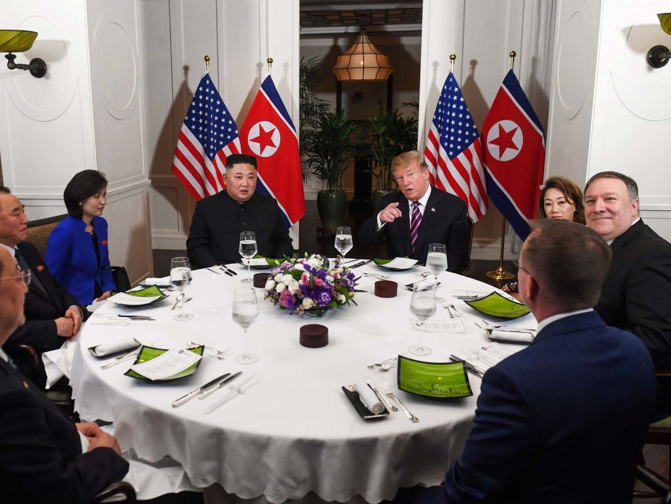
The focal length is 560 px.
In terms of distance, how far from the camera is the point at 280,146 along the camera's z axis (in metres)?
5.59

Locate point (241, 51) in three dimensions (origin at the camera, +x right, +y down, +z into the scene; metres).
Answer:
(-1.02, -2.18, 6.06)

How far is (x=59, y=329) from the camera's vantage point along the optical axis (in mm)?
2364

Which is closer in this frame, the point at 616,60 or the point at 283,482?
the point at 283,482

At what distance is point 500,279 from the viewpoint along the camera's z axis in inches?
223

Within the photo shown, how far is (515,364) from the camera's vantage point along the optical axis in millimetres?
1165

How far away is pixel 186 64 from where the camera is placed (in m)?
6.26

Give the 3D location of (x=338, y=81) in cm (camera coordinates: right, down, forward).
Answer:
(6, -350, 1150)

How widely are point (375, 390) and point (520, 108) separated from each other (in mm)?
4349

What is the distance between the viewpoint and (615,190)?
2.30 meters

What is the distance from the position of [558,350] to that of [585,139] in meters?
3.24

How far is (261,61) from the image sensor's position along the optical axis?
6.03 m

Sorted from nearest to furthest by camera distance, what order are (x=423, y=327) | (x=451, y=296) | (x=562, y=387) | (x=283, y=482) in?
(x=562, y=387)
(x=283, y=482)
(x=423, y=327)
(x=451, y=296)

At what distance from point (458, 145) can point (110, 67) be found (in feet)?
10.3

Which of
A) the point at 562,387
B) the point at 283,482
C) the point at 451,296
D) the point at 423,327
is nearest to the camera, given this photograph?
the point at 562,387

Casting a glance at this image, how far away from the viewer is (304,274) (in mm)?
2090

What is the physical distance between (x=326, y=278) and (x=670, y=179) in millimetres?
2966

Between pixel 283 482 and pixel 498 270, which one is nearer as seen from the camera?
pixel 283 482

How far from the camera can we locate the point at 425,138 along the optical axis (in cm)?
596

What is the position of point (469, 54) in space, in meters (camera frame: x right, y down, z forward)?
(1.41, -2.08, 5.91)

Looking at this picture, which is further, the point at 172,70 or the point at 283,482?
the point at 172,70

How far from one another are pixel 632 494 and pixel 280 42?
5.51 metres

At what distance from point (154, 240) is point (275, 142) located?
223 cm
